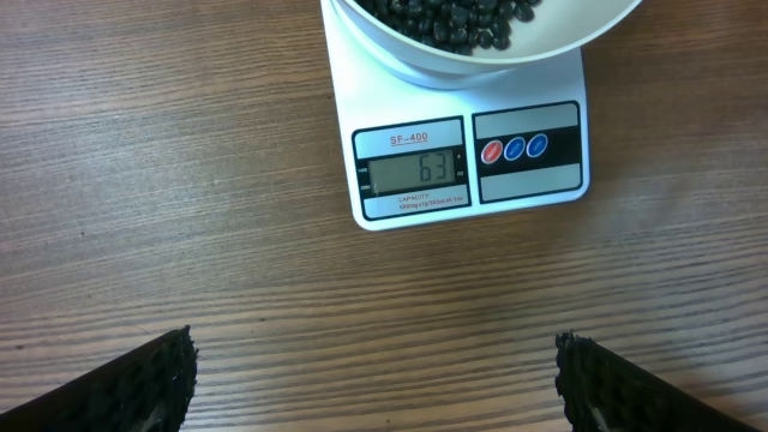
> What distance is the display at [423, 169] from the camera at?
About 23.8 cm from the camera.
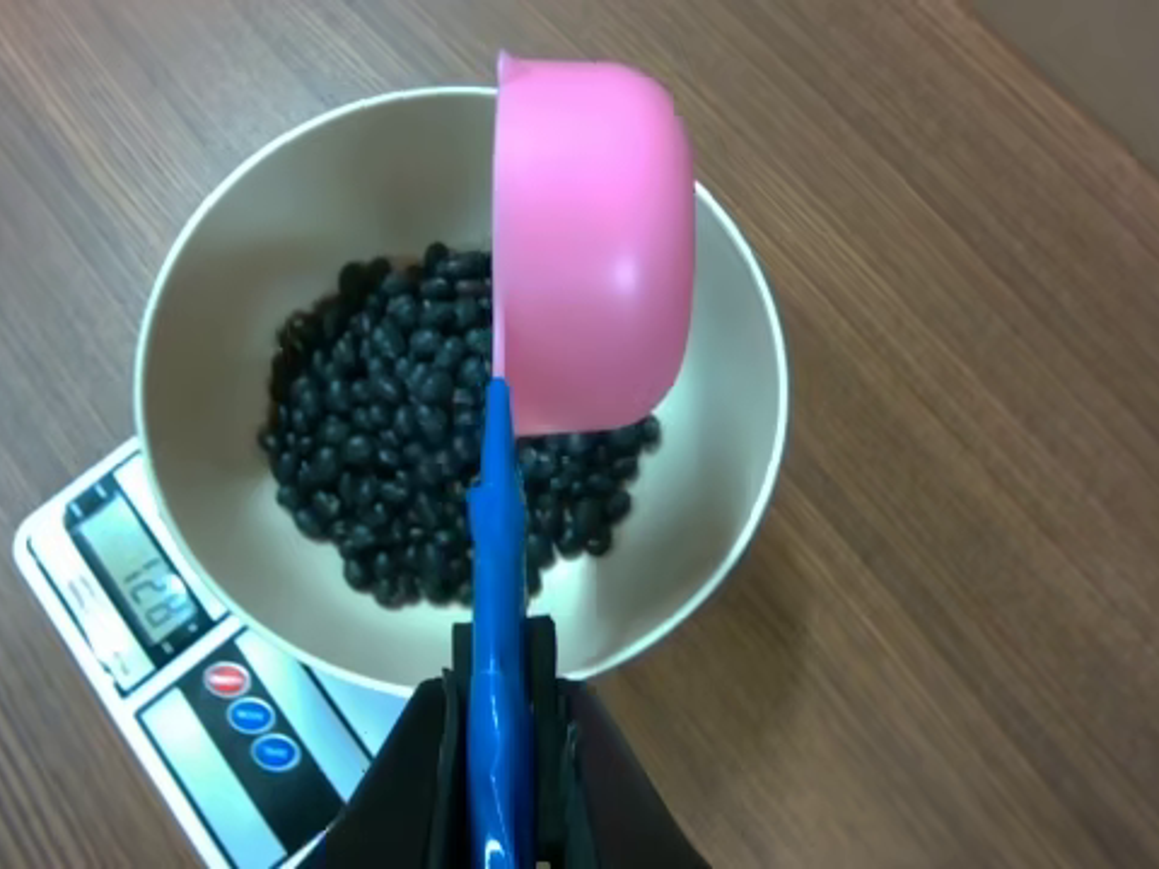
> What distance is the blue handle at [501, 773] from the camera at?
About 7.5 cm from the camera.
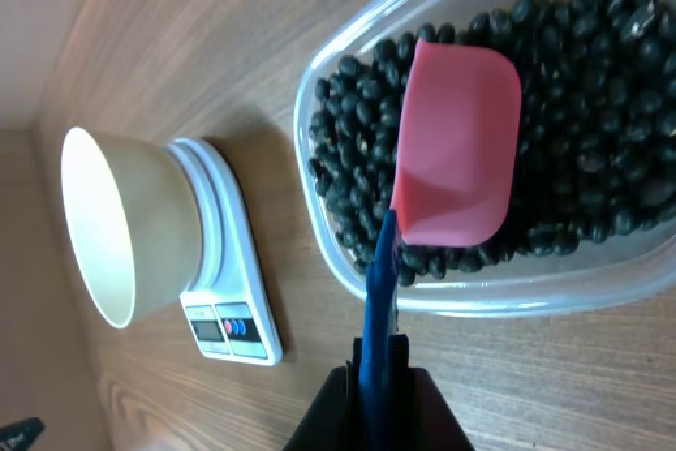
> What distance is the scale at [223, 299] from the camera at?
About 39.1 cm from the camera.
